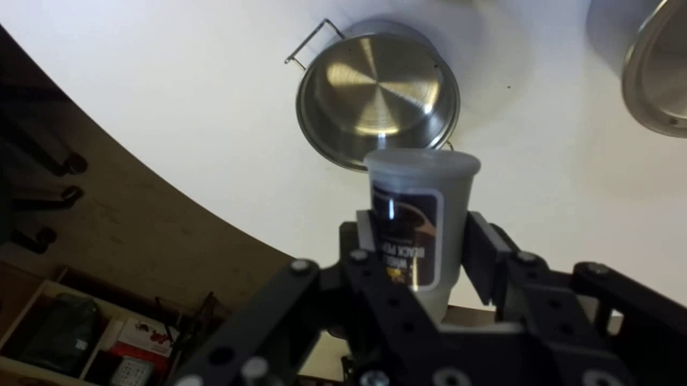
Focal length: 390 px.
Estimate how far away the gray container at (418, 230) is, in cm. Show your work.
True span ~ 4.3 cm
Opposite edges: (357, 219), (462, 240)
Span in the image = sqrt((462 - 357)**2 + (240 - 219)**2) = 107 px
Distance from the camera = focal length * true span / span in the image = 390 * 4.3 / 107 = 15.7 cm
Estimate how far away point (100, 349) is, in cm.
168.2
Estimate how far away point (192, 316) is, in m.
1.929
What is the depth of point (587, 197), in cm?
32.3
